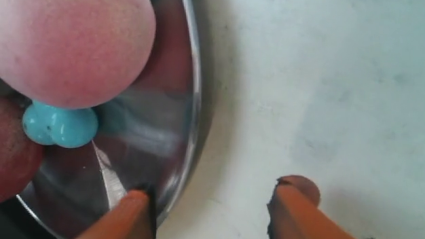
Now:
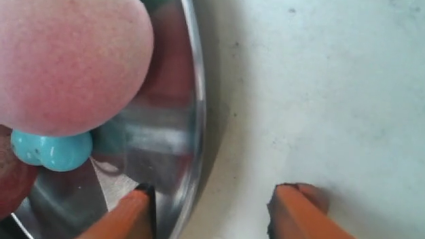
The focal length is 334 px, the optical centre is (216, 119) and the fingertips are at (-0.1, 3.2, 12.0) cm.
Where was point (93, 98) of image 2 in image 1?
[106, 70]
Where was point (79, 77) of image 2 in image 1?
[95, 50]
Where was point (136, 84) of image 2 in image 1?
[141, 62]
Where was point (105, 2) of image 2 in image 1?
out of view
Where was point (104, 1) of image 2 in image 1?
out of view
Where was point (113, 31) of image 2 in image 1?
[123, 13]
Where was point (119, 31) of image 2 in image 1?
[128, 14]
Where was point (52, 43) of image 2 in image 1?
[74, 20]
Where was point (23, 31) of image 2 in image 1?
[51, 9]
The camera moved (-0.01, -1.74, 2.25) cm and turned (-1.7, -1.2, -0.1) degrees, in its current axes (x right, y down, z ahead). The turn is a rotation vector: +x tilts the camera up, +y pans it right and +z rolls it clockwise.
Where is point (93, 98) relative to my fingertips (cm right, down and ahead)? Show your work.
In image 1: (106, 70)
Lens distortion: small
Corrected for the turn = (106, 70) rotated by (1.7, 1.2, 0.1) degrees = (113, 60)
Shift in y = 60 − 98 = -38 px
Pixels from centre = 60 − 119 = -59 px
Depth = (focal length × move down − pixels from centre × move ahead) / shift = (334 × (-1.74) − (-59) × 2.25) / (-38) = (-581.16 − (-132.75)) / (-38) = -448.41 / (-38) = 11.8 cm
Right of the camera = (x − centre x) × depth / focal length = (93 − 216) × 11.8 / 334 = -4.3 cm
Down from the camera = (y − centre y) × depth / focal length = (98 − 119) × 11.8 / 334 = -0.7 cm
From the fingertips = (right, down, depth) − fingertips = (-4.3, -0.7, 11.8) − (-0.1, 3.2, 12.0) = (-4.2, -3.9, -0.2) cm
Would closing now pinch that exact spot? no
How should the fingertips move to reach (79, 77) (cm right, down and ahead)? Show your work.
In image 1: (95, 50)
Lens distortion: small
Corrected for the turn = (95, 50) rotated by (1.7, 1.2, 0.1) degrees = (102, 40)
Shift in y = 40 − 77 = -37 px
Pixels from centre = 40 − 119 = -79 px
Depth = (focal length × move down − pixels from centre × move ahead) / shift = (334 × (-1.74) − (-79) × 2.25) / (-37) = (-581.16 − (-177.75)) / (-37) = -403.41 / (-37) = 10.9 cm
Right of the camera = (x − centre x) × depth / focal length = (79 − 216) × 10.9 / 334 = -4.5 cm
Down from the camera = (y − centre y) × depth / focal length = (77 − 119) × 10.9 / 334 = -1.4 cm
From the fingertips = (right, down, depth) − fingertips = (-4.5, -1.4, 10.9) − (-0.1, 3.2, 12.0) = (-4.4, -4.6, -1.1) cm
Would closing now pinch that exact spot? no
